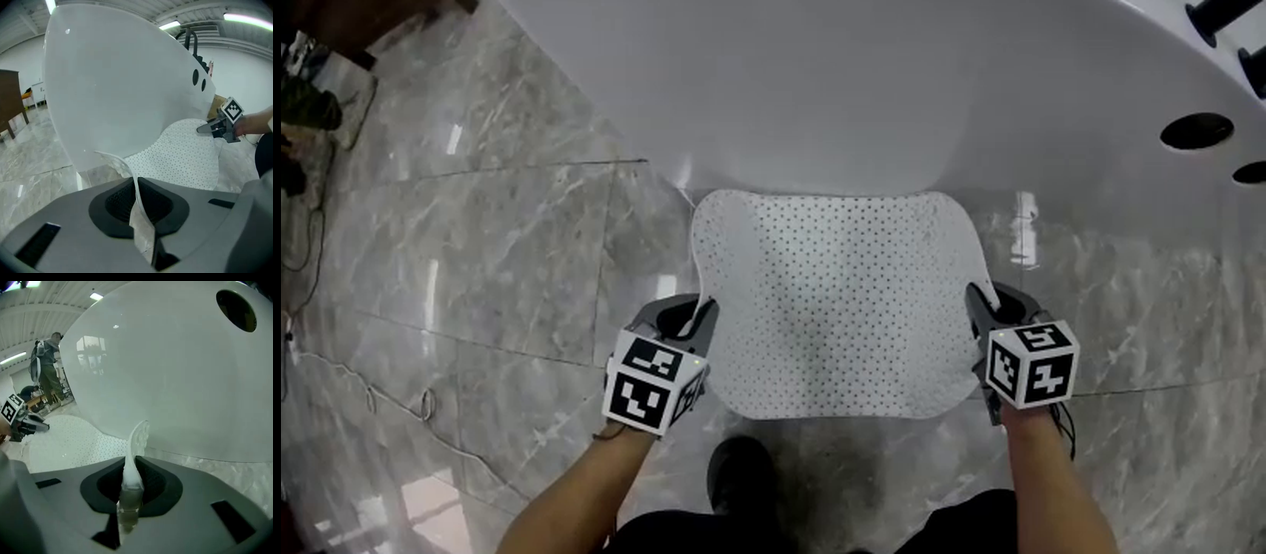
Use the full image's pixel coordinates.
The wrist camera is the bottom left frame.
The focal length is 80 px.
depth of the point at 58,409 - 120.7 centimetres
depth of the point at 157,369 - 18.3 centimetres
depth of the point at 74,404 - 122.0 centimetres
depth of the point at 197,353 - 12.4 centimetres
depth of the point at 66,359 - 26.3 centimetres
